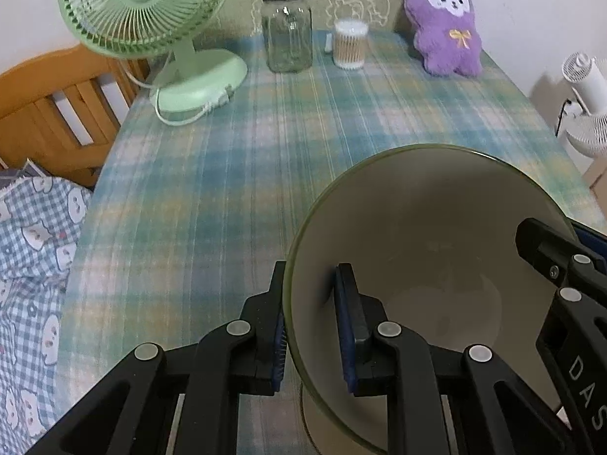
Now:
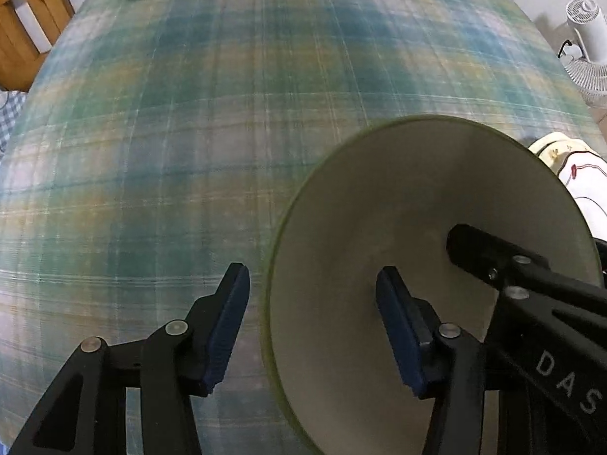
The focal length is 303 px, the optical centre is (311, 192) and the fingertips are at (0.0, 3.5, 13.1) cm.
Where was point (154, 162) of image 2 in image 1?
[213, 288]
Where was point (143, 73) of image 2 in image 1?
[193, 208]
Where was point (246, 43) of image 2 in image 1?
[275, 175]
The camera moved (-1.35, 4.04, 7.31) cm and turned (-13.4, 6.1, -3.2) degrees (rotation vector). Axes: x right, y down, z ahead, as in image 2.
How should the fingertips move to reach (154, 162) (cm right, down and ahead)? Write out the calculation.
Match in image 1: (213, 288)
Lens distortion: too large to triangulate
Depth by eye ≈ 18.8 cm
Right of the camera ≈ -10.8 cm
Down from the camera ≈ -2.1 cm
Offset = (right, down, depth) − fingertips = (-10.8, -2.1, 18.8) − (0.0, 3.5, 13.1) = (-10.8, -5.6, 5.7) cm
Would the fingertips close on that exact spot? no
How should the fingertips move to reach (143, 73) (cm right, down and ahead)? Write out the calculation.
Match in image 1: (193, 208)
Lens distortion: too large to triangulate
Depth by eye ≈ 21.9 cm
Right of the camera ≈ -14.6 cm
Down from the camera ≈ -10.4 cm
Offset = (right, down, depth) − fingertips = (-14.6, -10.4, 21.9) − (0.0, 3.5, 13.1) = (-14.6, -13.9, 8.8) cm
Would the fingertips close on that exact spot? no
